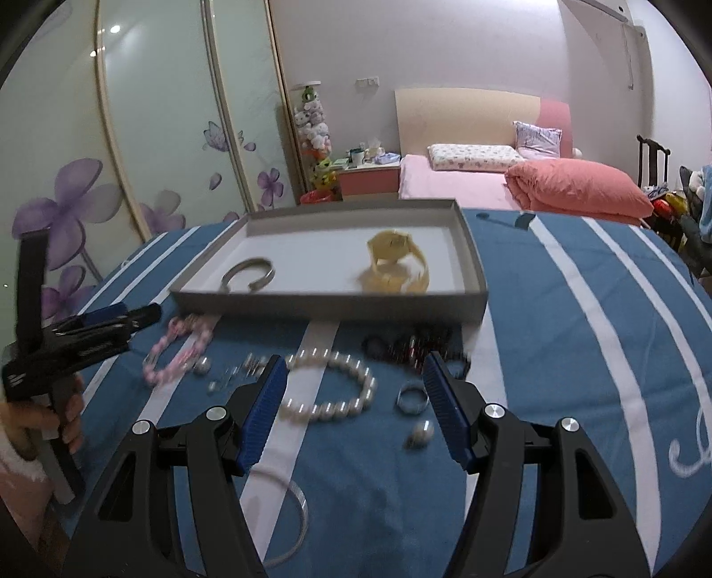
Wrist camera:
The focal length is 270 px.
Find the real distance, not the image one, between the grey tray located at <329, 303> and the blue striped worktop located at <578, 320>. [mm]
228
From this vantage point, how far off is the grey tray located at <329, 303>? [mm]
222
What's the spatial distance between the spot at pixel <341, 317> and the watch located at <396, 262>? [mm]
102
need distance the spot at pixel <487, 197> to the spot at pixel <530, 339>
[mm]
1236
